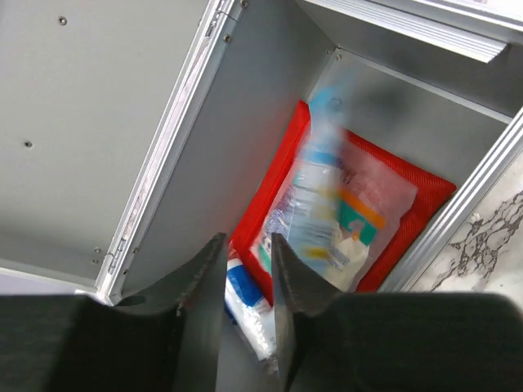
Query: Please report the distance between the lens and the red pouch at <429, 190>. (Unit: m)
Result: Maybe 0.192 meters.
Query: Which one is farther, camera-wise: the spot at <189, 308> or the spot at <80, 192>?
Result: the spot at <80, 192>
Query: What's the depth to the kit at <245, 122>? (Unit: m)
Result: Approximately 0.240 meters.
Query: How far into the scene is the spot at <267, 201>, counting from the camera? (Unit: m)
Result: The spot at <267, 201> sits about 0.279 meters away.
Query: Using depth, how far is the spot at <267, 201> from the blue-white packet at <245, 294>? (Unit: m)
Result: Somewhere around 0.080 meters.
